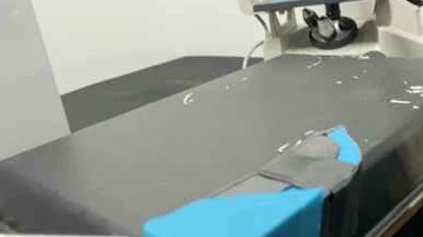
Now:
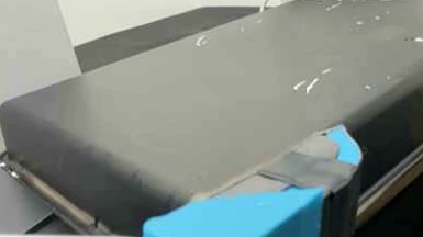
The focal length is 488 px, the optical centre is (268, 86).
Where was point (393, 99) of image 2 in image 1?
[372, 160]
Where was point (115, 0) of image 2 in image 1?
[100, 51]
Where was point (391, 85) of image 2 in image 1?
[370, 146]
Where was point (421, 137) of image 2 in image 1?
[398, 197]
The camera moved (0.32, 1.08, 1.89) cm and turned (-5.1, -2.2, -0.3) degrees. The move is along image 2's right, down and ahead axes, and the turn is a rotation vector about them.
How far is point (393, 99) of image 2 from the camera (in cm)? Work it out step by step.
Match in image 1: (372, 160)
Lens distortion: small
Corrected for the turn = (372, 160) rotated by (5.1, 2.2, 0.3) degrees = (390, 117)
Parallax in y = 117 - 99 = 18 px
Pixels from centre = 117 - 86 = 31 px
Depth = (focal length · move down - pixels from centre · move ahead) / parallax = (488 · 1.08 - 31 · 1.89) / 18 = (527.04 - 58.59) / 18 = 468.45 / 18 = 26.0 cm
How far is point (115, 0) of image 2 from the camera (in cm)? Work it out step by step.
Match in image 1: (100, 51)
Lens distortion: small
Corrected for the turn = (100, 51) rotated by (5.1, 2.2, 0.3) degrees = (119, 7)
Parallax in y = 7 - 0 = 7 px, too small to triangulate
Depth ≈ 105.6 cm
